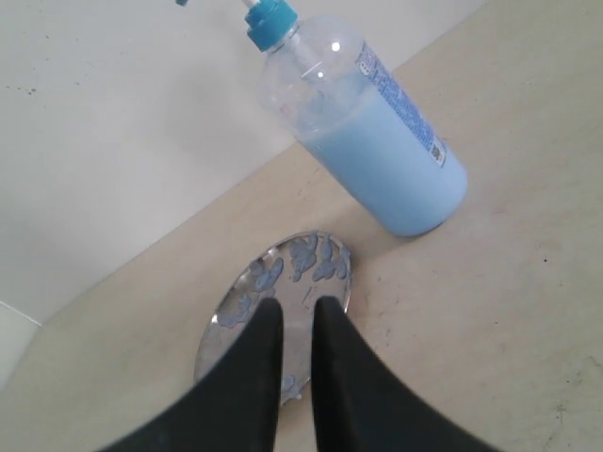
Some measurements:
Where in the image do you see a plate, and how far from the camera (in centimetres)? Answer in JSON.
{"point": [299, 281], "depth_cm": 48}

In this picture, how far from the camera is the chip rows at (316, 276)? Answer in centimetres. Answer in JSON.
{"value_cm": null}

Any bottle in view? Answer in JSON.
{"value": true}

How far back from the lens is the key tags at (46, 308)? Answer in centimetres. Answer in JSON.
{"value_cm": null}

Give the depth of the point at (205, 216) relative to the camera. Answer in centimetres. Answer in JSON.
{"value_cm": 81}

